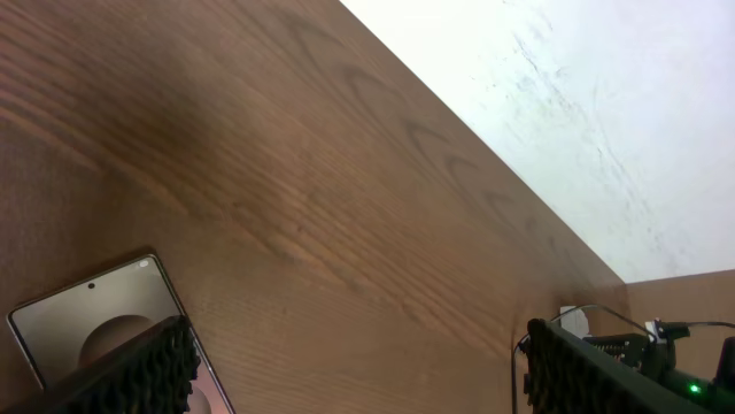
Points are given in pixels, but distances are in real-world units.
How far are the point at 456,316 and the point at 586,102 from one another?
0.375 meters

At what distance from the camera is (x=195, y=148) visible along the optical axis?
30.1 cm

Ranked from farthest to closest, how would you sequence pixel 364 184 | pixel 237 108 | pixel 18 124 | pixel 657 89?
pixel 657 89, pixel 364 184, pixel 237 108, pixel 18 124

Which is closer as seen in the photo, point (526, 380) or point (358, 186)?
point (358, 186)

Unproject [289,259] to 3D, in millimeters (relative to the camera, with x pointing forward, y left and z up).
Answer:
(333, 72, -46)

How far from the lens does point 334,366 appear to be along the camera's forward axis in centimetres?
33.5

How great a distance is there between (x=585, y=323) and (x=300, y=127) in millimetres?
642

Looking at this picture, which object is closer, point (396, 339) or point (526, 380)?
point (396, 339)

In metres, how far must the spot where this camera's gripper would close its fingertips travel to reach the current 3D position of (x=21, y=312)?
0.220

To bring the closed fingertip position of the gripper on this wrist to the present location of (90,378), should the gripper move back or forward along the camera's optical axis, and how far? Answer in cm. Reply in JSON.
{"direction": "back", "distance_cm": 2.9}

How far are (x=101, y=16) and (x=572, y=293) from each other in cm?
84.4

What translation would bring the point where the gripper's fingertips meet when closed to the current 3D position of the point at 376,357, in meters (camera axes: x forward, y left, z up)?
(0.275, -0.006, -0.115)

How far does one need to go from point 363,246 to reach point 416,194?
125mm

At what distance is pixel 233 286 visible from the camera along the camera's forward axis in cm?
29.2

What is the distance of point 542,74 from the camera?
529mm

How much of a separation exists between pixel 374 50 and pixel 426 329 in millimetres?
370

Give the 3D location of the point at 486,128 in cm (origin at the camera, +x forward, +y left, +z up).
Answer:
(63.5, -19.7, 13.5)

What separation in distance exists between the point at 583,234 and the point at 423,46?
2.005ft

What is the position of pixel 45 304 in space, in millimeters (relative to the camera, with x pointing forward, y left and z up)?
(209, 184, -55)

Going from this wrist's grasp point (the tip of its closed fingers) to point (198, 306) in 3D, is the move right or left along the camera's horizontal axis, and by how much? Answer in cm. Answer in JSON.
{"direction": "left", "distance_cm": 12.5}

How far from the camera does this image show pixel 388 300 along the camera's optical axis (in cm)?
40.2

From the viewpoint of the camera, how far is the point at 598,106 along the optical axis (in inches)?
21.94

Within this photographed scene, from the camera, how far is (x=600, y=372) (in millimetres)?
73

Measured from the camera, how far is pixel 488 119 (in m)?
0.617

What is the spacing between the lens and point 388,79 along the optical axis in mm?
513

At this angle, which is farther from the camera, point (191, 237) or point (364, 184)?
point (364, 184)

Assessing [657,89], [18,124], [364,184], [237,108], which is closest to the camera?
[18,124]
